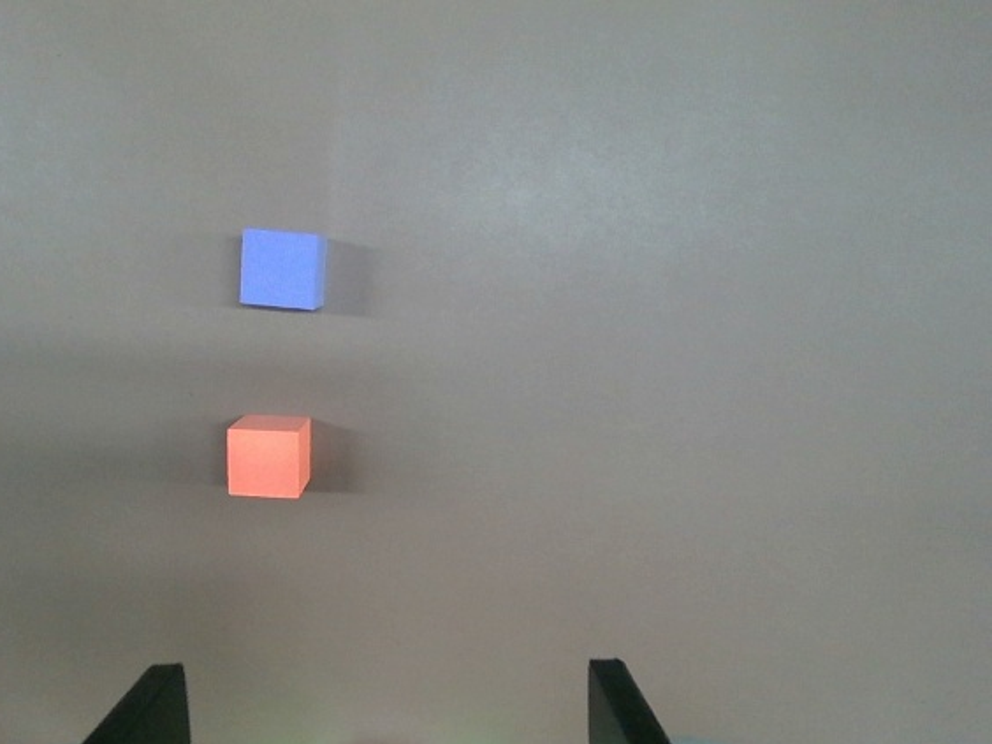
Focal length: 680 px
Query: Sorting the blue block near (282,262) and the orange block near (266,447) by pixel row counted from the top, smallest first, which ends up first in the list: the blue block near (282,262) or the orange block near (266,447)?
Result: the blue block
Query: Would the centre of the photo get closer to the orange block near (266,447) if the orange block near (266,447) were nudged slightly leftward?
Result: no
